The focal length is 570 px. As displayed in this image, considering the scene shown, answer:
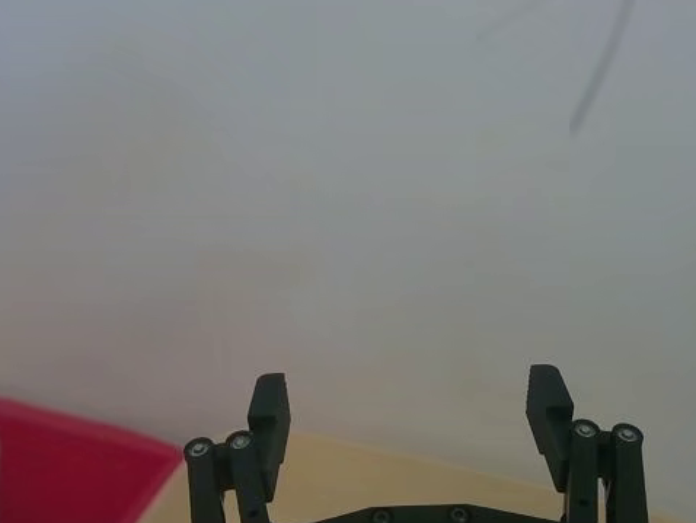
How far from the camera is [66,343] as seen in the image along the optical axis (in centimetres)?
46.4

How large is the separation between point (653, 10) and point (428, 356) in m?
0.26

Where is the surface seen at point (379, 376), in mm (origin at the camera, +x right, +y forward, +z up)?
(23, 420, -84)

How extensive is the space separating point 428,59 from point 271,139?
0.11m

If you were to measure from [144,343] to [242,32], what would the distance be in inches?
9.53

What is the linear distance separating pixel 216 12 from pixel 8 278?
0.874ft

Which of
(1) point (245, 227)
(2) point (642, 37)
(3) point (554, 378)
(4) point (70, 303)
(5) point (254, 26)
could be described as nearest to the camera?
(3) point (554, 378)

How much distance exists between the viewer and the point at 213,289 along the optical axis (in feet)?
1.39

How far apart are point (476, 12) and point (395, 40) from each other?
0.05 meters

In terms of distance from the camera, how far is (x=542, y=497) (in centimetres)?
37.0

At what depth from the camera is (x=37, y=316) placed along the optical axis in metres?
0.46

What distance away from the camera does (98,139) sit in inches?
15.91

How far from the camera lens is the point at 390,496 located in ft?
1.27

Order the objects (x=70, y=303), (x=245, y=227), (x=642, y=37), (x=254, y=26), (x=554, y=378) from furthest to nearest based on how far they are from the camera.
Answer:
(x=70, y=303)
(x=245, y=227)
(x=254, y=26)
(x=642, y=37)
(x=554, y=378)

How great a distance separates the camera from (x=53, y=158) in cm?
41.6

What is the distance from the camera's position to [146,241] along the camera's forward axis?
422 mm

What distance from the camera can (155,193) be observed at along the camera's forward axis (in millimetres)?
408

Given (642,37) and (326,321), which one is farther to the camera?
(326,321)

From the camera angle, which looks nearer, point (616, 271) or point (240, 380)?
point (616, 271)

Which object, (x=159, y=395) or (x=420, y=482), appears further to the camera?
(x=159, y=395)

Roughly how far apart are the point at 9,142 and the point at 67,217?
65 millimetres

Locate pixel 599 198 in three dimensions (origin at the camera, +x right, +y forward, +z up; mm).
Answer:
(156, 345, 39)

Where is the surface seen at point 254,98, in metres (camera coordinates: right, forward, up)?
(-0.059, 0.370, 0.104)
